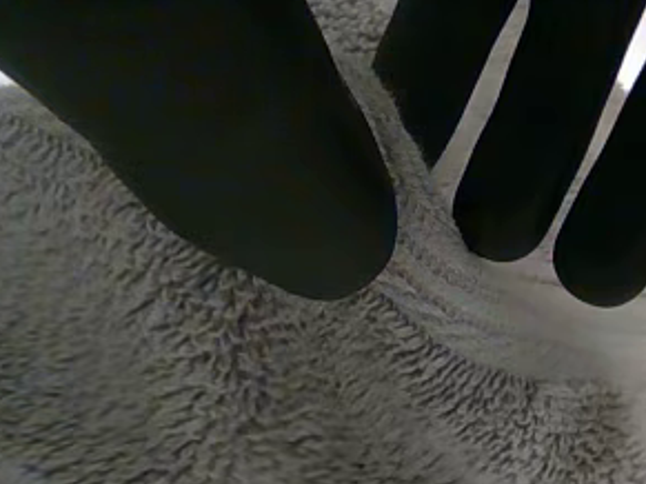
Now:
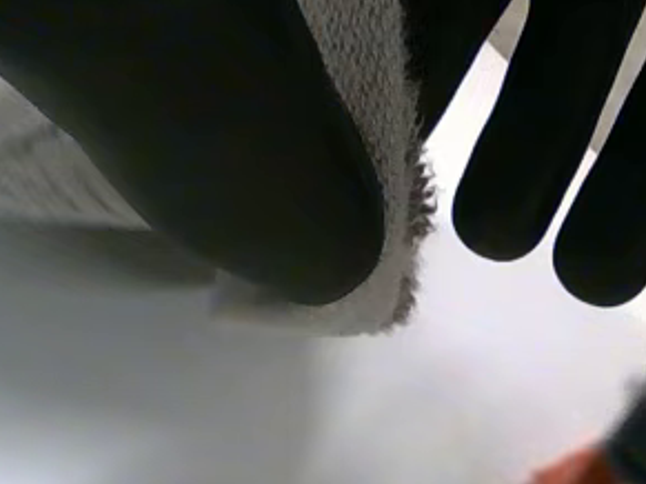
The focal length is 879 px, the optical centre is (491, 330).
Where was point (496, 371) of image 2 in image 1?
out of view
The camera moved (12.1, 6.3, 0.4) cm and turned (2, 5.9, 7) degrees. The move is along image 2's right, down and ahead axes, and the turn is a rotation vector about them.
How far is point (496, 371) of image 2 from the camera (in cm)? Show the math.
Match in image 1: out of view, so can't triangulate
Estimated depth: about 32.1 cm
